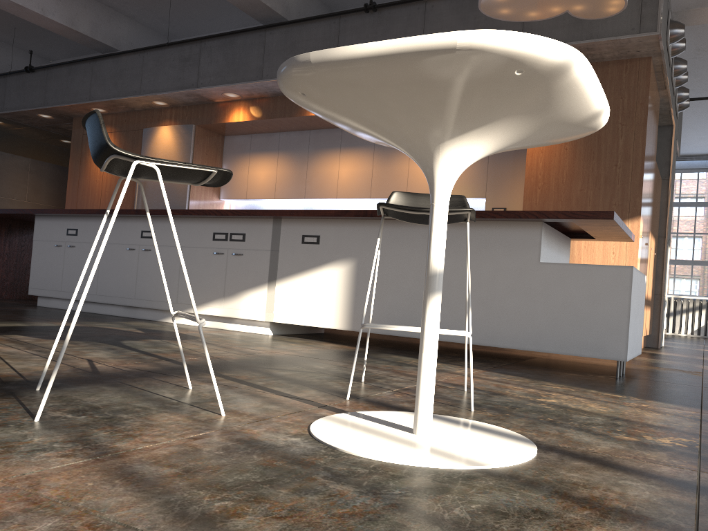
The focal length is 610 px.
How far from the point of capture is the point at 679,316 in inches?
526

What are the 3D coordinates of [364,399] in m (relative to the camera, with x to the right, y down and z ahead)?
(-0.06, 0.44, 2.22)

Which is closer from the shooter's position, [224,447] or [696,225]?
[224,447]

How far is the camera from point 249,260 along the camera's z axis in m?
4.86

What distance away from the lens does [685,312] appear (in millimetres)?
13287

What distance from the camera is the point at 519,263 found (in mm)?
3845

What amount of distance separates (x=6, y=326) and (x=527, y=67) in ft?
12.3

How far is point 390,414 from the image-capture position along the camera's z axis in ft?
6.38

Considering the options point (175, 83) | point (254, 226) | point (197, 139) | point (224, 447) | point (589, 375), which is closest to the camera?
point (224, 447)

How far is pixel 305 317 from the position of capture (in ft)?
15.0

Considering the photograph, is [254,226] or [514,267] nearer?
[514,267]

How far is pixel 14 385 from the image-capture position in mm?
1972

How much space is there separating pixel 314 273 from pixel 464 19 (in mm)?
3064

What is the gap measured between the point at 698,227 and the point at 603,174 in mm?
9342

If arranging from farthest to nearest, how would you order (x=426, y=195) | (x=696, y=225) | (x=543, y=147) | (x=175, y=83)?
(x=696, y=225), (x=175, y=83), (x=543, y=147), (x=426, y=195)

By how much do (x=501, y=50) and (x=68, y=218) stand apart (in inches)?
225

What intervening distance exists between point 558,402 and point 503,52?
64.7 inches

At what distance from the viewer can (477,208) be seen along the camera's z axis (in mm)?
7046

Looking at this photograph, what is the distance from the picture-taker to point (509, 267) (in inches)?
153

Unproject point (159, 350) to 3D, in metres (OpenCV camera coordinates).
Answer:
(-1.15, 0.38, 3.20)

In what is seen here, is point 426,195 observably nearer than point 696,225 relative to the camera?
Yes

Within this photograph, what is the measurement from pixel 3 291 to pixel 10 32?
4.83 metres

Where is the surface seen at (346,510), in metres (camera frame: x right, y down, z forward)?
(-0.06, 0.41, 1.08)
